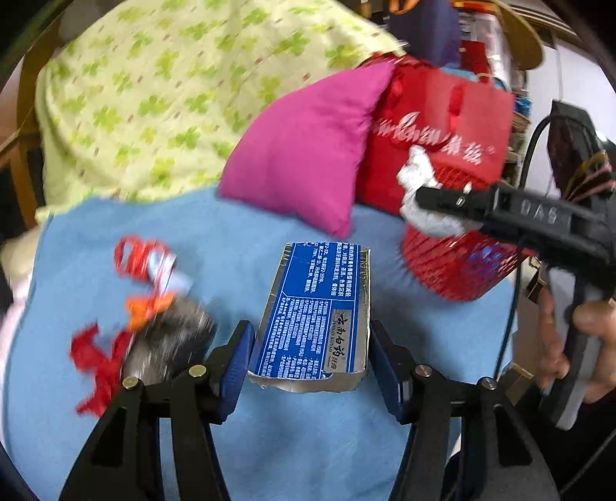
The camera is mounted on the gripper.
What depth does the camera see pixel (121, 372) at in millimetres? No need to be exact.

148 mm

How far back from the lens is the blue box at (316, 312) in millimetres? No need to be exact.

116 mm

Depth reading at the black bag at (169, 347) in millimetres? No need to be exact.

171 mm

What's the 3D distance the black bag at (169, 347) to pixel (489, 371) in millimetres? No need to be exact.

338 mm

